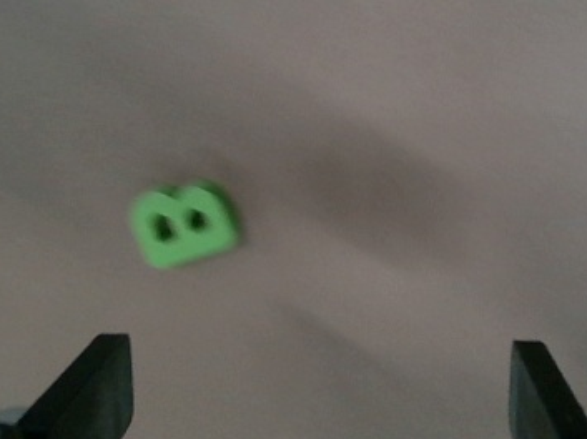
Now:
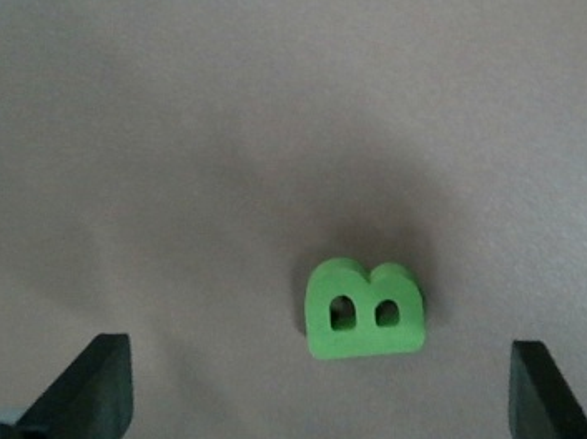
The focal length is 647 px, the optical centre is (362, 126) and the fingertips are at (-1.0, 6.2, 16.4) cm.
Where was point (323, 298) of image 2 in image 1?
[143, 219]
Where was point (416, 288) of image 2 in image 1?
[215, 196]
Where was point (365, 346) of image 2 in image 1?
[191, 252]
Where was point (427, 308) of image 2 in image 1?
[232, 211]
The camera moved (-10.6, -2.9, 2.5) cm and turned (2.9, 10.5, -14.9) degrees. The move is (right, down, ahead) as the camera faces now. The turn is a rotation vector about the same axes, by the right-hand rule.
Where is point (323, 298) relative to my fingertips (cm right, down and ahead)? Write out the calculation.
In image 1: (143, 219)
Lens distortion: small
With the camera's turn undone = (143, 219) rotated by (-2.9, -10.5, 14.9) degrees = (-24, 180)
Shift in x = -24 - 323 = -347 px
Pixels from centre = -24 - 362 = -386 px
Depth = (focal length · move right - pixels from centre · move ahead) / shift = (647 · (-10.6) - (-386) · 2.5) / (-347) = (-6858.2 - (-965)) / (-347) = -5893.2 / (-347) = 17.0 cm
Right of the camera = (x - centre x) · depth / focal length = (323 - 362) · 17.0 / 647 = -1.0 cm
Down from the camera = (y - centre y) · depth / focal length = (298 - 126) · 17.0 / 647 = 4.5 cm
Offset = (right, down, depth) - fingertips = (-1.0, 4.5, 17.0) - (-1.0, 6.2, 16.4) = (0.0, -1.7, 0.6) cm
Would closing now pinch that exact spot? maybe
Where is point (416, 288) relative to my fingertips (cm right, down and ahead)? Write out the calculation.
In image 1: (215, 196)
Lens distortion: small
With the camera's turn undone = (215, 196) rotated by (-2.9, -10.5, 14.9) degrees = (65, 175)
Shift in x = 65 - 416 = -351 px
Pixels from centre = 65 - 362 = -297 px
Depth = (focal length · move right - pixels from centre · move ahead) / shift = (647 · (-10.6) - (-297) · 2.5) / (-351) = (-6858.2 - (-742.5)) / (-351) = -6115.7 / (-351) = 17.4 cm
Right of the camera = (x - centre x) · depth / focal length = (416 - 362) · 17.4 / 647 = 1.5 cm
Down from the camera = (y - centre y) · depth / focal length = (288 - 126) · 17.4 / 647 = 4.4 cm
Offset = (right, down, depth) - fingertips = (1.5, 4.4, 17.4) - (-1.0, 6.2, 16.4) = (2.5, -1.8, 1.0) cm
Would closing now pinch that exact spot? maybe
